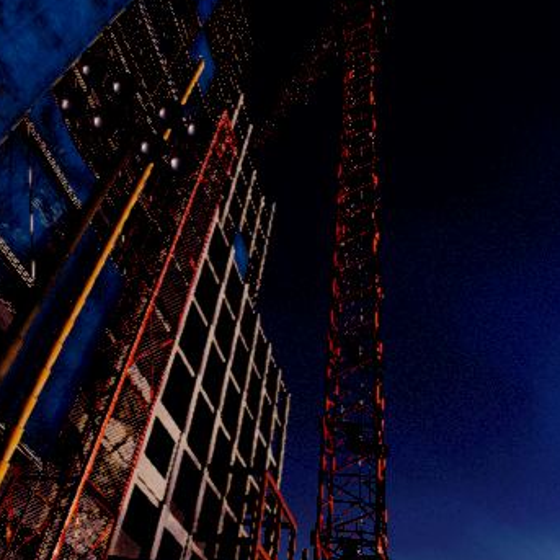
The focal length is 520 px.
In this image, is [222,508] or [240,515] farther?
[240,515]

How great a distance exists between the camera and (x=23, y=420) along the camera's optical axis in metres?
14.1

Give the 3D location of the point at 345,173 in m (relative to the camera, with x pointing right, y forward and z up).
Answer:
(4.46, 38.99, 7.86)

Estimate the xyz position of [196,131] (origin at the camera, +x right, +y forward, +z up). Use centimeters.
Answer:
(-177, 1045, 306)

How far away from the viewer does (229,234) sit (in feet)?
166

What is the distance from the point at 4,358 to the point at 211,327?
2857 cm

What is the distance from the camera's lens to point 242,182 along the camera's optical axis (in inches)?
2373

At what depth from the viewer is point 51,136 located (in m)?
17.3

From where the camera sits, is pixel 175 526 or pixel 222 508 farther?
pixel 222 508

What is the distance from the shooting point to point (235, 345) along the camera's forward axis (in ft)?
140

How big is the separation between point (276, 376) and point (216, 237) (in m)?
17.2

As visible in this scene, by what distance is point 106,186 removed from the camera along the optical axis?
936 cm

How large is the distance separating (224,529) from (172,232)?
82.6 ft

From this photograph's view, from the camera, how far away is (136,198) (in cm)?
2161

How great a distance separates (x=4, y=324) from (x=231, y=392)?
25.0 meters

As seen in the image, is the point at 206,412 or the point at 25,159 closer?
the point at 25,159

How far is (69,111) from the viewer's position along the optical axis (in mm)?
9413

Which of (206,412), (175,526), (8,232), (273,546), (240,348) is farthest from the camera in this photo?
(240,348)

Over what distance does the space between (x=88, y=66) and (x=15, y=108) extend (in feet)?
24.8

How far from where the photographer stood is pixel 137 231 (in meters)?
25.2

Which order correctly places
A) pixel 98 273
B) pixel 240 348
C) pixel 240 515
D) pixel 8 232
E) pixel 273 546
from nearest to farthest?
1. pixel 8 232
2. pixel 98 273
3. pixel 273 546
4. pixel 240 515
5. pixel 240 348

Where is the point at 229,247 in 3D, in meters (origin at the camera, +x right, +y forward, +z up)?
(-4.24, 40.61, 2.62)

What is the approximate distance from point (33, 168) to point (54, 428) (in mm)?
8690
